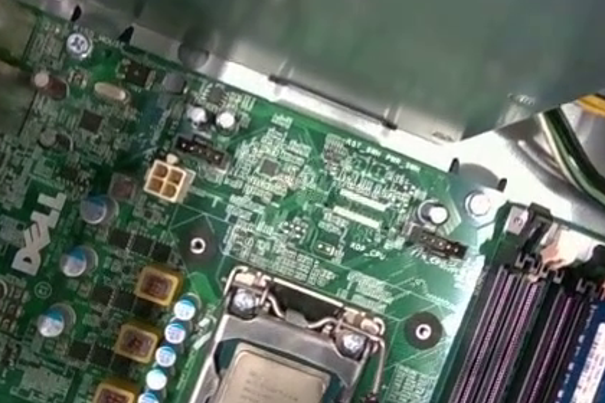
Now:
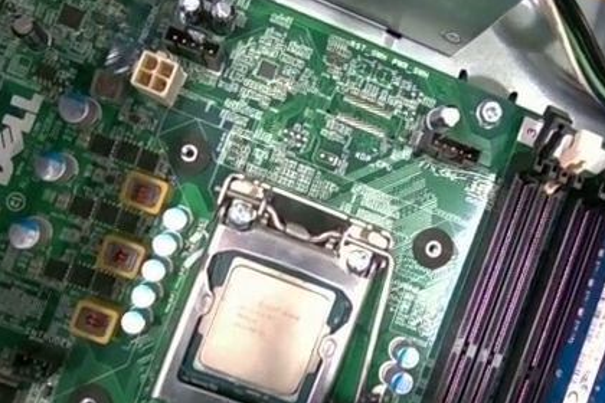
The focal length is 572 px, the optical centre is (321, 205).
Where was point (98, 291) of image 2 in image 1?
[117, 371]
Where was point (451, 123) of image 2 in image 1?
[439, 220]
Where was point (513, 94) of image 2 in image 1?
[503, 180]
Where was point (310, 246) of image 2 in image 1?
[308, 333]
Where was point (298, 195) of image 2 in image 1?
[298, 283]
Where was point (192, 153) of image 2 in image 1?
[200, 245]
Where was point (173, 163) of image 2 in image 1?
[183, 254]
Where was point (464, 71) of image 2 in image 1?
[456, 159]
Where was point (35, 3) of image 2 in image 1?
[58, 110]
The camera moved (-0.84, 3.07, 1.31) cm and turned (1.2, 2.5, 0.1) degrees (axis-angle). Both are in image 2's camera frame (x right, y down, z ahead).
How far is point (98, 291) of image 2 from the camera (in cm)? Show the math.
Same point in image 1: (117, 371)
Lens distortion: small
Corrected for the turn = (117, 371) rotated by (-1.2, -2.5, -0.1) degrees = (87, 387)
Parallax in y = 387 − 291 = 96 px
Pixels from centre = 387 − 205 = 182 px
Depth = (focal length × move down − pixels from centre × move ahead) ÷ parallax = (572 × 3.07 − 182 × 1.31) ÷ 96 = (1756.04 − 238.42) ÷ 96 = 1517.62 ÷ 96 = 15.8 cm
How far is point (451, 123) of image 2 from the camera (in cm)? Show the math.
Same point in image 1: (439, 220)
Lens distortion: small
Corrected for the turn = (439, 220) rotated by (-1.2, -2.5, -0.1) degrees = (413, 232)
Parallax in y = 232 − 123 = 109 px
Pixels from centre = 232 − 205 = 27 px
Depth = (focal length × move down − pixels from centre × move ahead) ÷ parallax = (572 × 3.07 − 27 × 1.31) ÷ 109 = (1756.04 − 35.37) ÷ 109 = 1720.67 ÷ 109 = 15.8 cm
